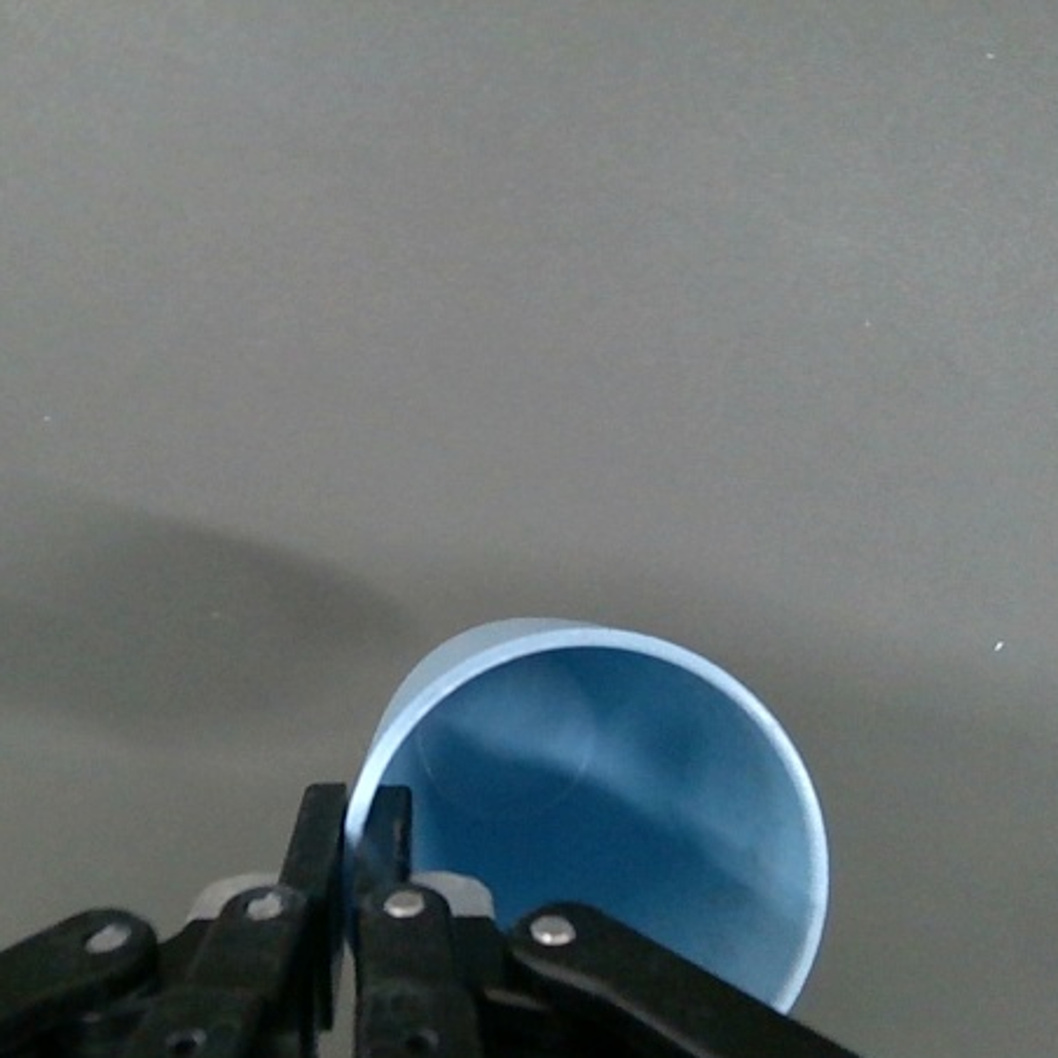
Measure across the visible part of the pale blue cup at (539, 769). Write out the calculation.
Actual size ≈ 8.2 cm
Opposite edges: (381, 721), (827, 857)
Apparent size = √((827 − 381)² + (857 − 721)²) = 466 px
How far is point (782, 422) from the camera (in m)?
0.31
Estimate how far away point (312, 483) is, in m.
0.30
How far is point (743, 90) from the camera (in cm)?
28.1
